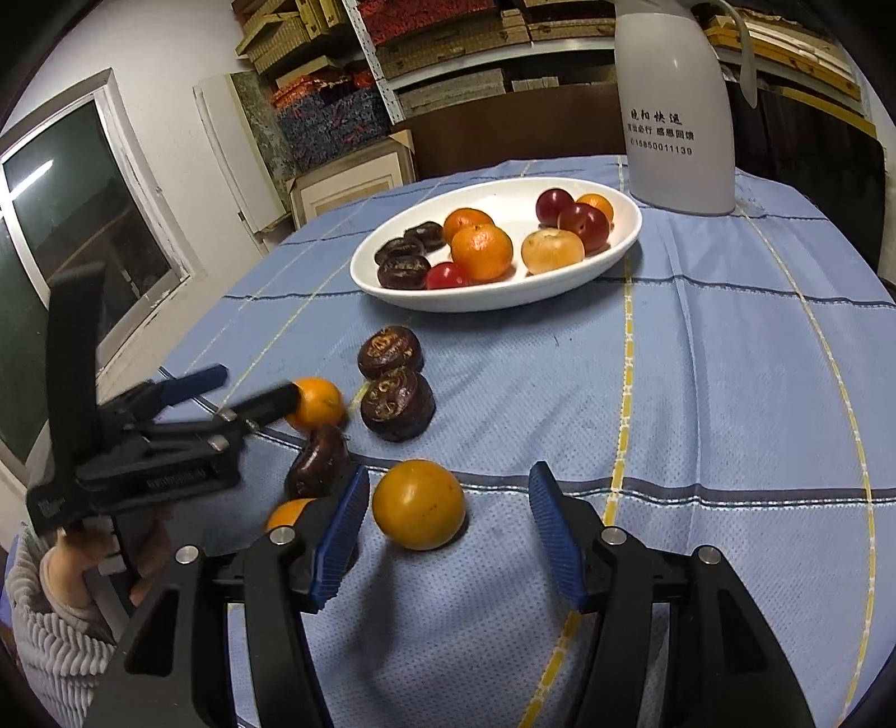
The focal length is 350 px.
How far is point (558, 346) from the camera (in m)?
0.195
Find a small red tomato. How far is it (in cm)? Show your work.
Location: (446, 274)
Opposite edges: (426, 277), (465, 272)
Span in pixels = √((465 - 426)² + (277 - 272)²) = 39 px
Real span ≈ 2.7 cm
Depth = focal length · real span / span in pixels = 350 · 2.7 / 39 = 24.2 cm
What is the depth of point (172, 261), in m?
0.992
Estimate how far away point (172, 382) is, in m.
0.180
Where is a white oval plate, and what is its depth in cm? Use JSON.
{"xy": [508, 200], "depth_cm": 35.0}
